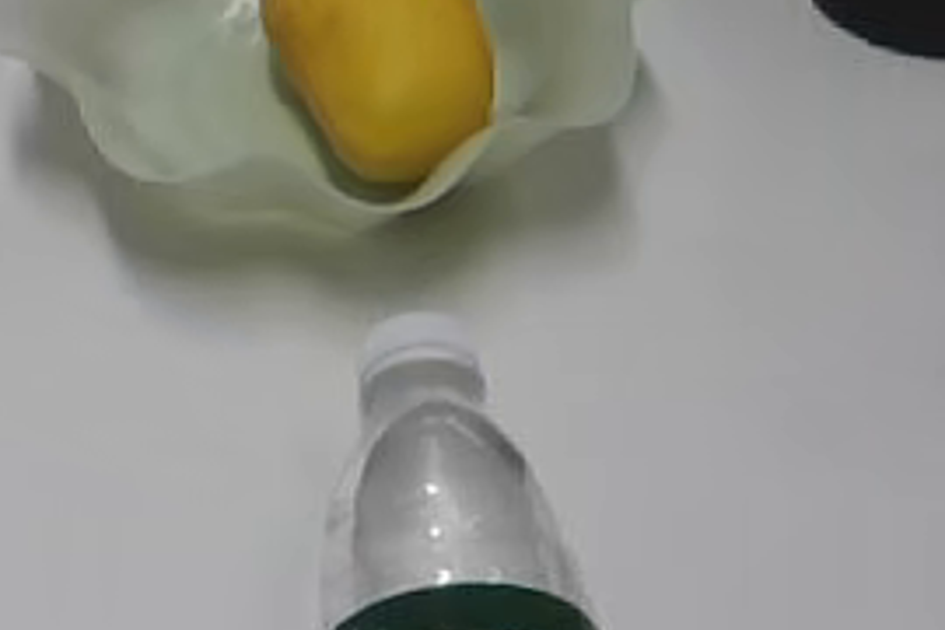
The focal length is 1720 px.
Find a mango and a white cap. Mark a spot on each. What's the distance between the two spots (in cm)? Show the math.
Mango: pixel (372, 19), depth ≈ 51.2 cm
White cap: pixel (411, 337), depth ≈ 42.9 cm
Offset in the image plane ≈ 9.7 cm
Depth offset = 51.2 - 42.9 = 8.3 cm
Straight-line distance = √(offset in the image plane² + depth offset²) = √(9.7² + 8.3²) = 12.8 cm
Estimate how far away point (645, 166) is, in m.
0.545
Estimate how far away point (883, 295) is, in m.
0.506
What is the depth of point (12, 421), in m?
0.469
